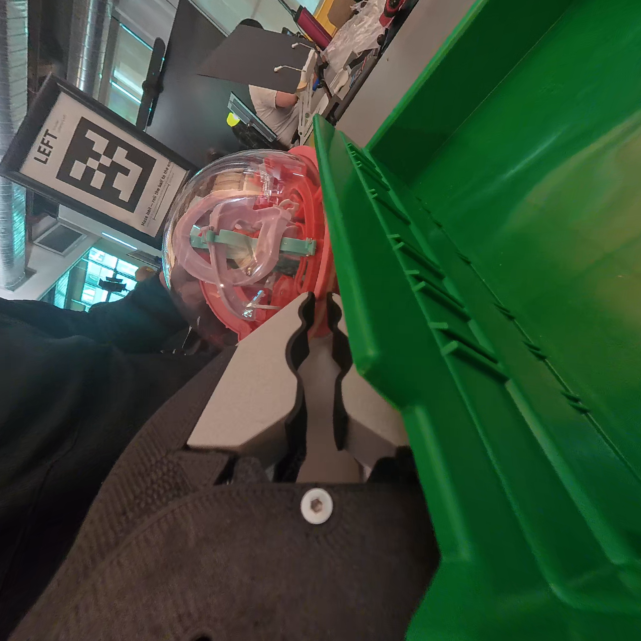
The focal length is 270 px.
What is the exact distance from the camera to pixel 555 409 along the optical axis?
80 mm

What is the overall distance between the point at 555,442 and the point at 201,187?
0.667 ft

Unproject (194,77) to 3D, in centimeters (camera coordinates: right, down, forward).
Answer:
(-133.9, -258.7, 286.5)

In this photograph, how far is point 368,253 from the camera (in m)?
0.078

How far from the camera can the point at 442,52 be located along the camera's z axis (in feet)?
0.635

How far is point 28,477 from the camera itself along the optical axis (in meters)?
0.207

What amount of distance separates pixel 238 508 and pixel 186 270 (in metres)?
0.145

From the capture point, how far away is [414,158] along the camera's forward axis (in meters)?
0.236

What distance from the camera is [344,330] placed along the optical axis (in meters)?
0.102

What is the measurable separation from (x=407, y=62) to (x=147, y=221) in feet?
2.116

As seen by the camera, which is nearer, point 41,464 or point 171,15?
point 41,464

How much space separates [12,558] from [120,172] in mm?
738

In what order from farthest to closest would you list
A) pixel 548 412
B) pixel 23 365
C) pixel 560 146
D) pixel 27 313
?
pixel 27 313 → pixel 23 365 → pixel 560 146 → pixel 548 412

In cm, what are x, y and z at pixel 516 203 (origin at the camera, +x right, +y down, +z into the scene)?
(11.1, -6.6, 15.2)

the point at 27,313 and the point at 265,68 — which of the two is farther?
the point at 265,68

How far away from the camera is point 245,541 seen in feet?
0.148

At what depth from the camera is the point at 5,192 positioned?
3.021 meters

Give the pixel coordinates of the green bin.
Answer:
(485, 312)
